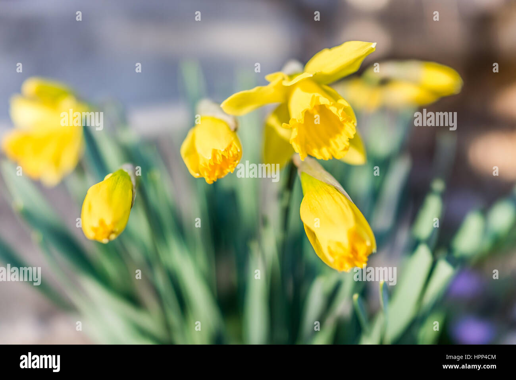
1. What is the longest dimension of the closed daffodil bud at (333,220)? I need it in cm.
about 6.1 centimetres
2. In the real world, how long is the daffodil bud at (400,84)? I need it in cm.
about 8.8 centimetres
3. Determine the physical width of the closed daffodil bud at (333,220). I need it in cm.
about 2.7 centimetres
